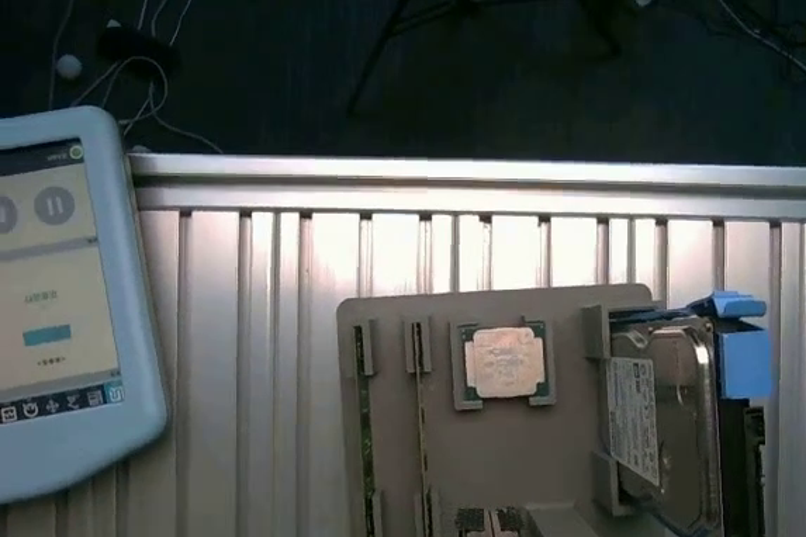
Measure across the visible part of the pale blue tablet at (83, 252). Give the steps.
Actual size ≈ 22.3 cm
Edges: (83, 108), (83, 477)
Apparent size = 477 - 108 = 369 px
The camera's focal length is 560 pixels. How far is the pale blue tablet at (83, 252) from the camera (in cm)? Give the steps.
Distance from the camera = focal length · actual size / apparent size = 560 · 22.3 / 369 = 33.8 cm
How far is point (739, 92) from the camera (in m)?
1.23
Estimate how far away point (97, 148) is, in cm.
33.4
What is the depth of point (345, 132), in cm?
118.6
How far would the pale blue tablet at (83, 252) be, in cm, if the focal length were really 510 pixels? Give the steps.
Distance from the camera = focal length · actual size / apparent size = 510 · 22.3 / 369 = 30.8 cm
